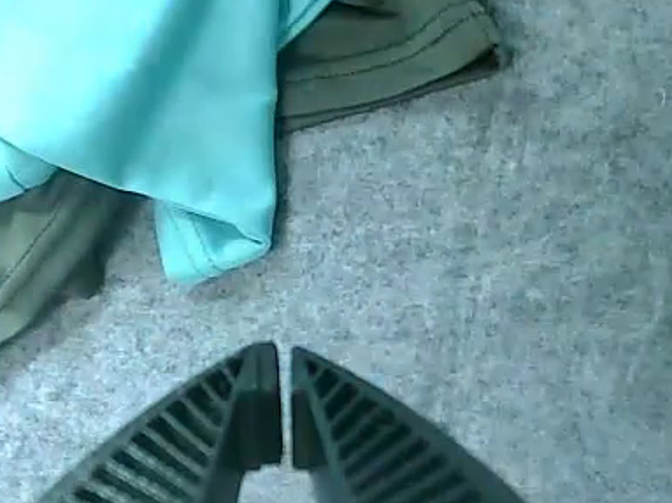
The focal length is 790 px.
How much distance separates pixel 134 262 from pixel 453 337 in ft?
0.39

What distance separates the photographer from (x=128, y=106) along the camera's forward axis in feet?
0.83

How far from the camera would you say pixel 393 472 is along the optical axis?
4.00 inches

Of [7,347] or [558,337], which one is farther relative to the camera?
[7,347]

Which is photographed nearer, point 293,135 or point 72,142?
point 72,142

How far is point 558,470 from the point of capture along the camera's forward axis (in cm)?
24.4

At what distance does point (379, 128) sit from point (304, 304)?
0.214 ft

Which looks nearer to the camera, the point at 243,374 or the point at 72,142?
the point at 243,374

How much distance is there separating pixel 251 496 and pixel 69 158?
0.422 feet

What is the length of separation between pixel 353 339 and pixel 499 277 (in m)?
0.05

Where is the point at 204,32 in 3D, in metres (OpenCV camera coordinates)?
(-0.042, -0.070, 0.252)

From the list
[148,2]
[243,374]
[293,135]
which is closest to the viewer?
[243,374]

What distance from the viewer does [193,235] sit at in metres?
0.27

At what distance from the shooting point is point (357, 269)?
26.8 centimetres

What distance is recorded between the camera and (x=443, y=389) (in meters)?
0.26

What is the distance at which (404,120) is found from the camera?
0.875 feet

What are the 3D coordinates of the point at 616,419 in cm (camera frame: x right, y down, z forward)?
(8.5, 5.1, 24.2)

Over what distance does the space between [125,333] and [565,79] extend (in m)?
0.18

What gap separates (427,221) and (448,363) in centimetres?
4.7

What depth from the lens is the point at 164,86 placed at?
0.26 meters

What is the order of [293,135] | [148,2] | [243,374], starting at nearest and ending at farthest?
1. [243,374]
2. [148,2]
3. [293,135]

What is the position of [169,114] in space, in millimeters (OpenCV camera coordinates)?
(-55, -45, 260)

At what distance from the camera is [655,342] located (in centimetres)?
24.1
